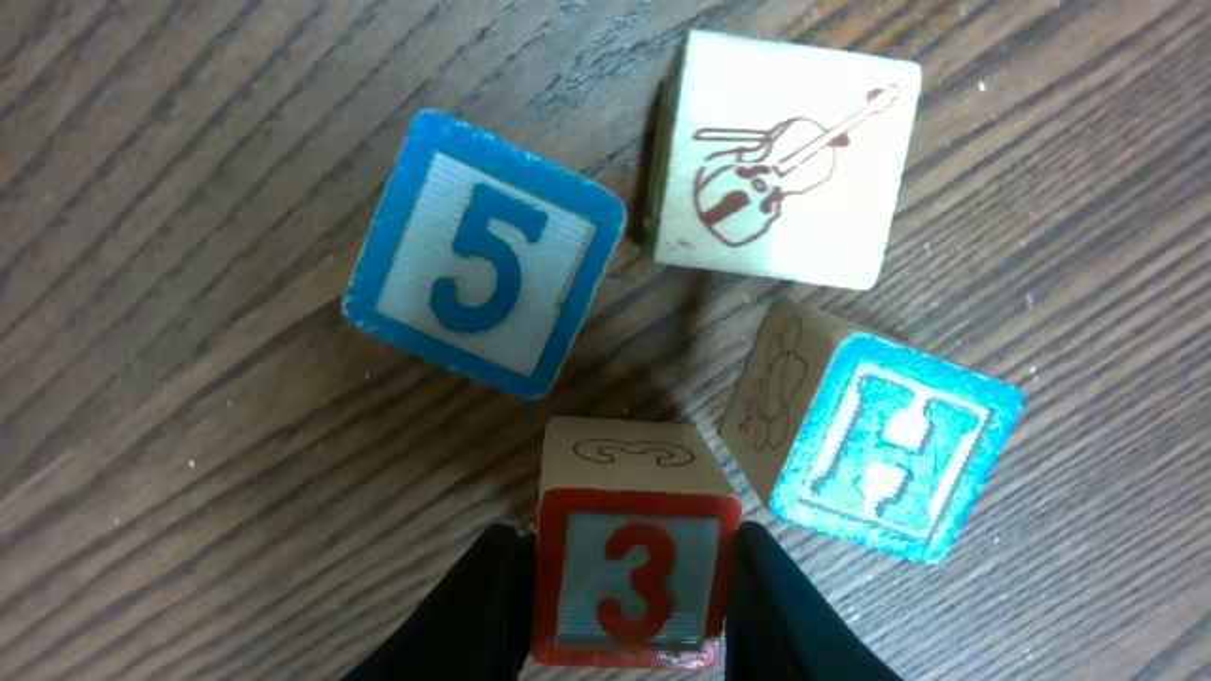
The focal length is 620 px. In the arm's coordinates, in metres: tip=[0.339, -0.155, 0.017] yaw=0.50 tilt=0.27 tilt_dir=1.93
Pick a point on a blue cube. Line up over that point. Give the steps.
Blue cube: pixel (494, 227)
Spot straight below the gripper: (601, 559)
Offset right in the image ≈ -0.014 m
Offset up in the image ≈ 0.051 m
Image right, in the arm's axes = (cos(yaw), sin(yaw)) = (cos(0.50), sin(0.50)) = (0.878, 0.479)
Image up, in the arm's axes = (-sin(yaw), cos(yaw)) = (-0.479, 0.878)
Move = offset right × image right + offset up × image up = -0.014 × (0.878, 0.479) + 0.051 × (-0.479, 0.878) = (-0.037, 0.038) m
New position = tip + move = (0.339, -0.155) + (-0.037, 0.038) = (0.302, -0.117) m
Length of the move = √((-0.037)² + 0.038²) = 0.053 m
Lined up already (within 0.02 m)? 0.053 ≥ 0.02, so no
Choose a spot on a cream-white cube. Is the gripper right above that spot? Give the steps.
Cream-white cube: pixel (784, 131)
Spot straight below the gripper: (601, 559)
Offset right in the image ≈ 0.023 m
Offset up in the image ≈ 0.063 m
Image right, in the arm's axes = (cos(yaw), sin(yaw)) = (cos(0.50), sin(0.50)) = (0.878, 0.479)
Image up, in the arm's axes = (-sin(yaw), cos(yaw)) = (-0.479, 0.878)
Move = offset right × image right + offset up × image up = 0.023 × (0.878, 0.479) + 0.063 × (-0.479, 0.878) = (-0.010, 0.066) m
New position = tip + move = (0.339, -0.155) + (-0.010, 0.066) = (0.329, -0.089) m
Length of the move = √((-0.010)² + 0.066²) = 0.067 m
Lined up (within 0.02 m)? 0.067 ≥ 0.02, so no
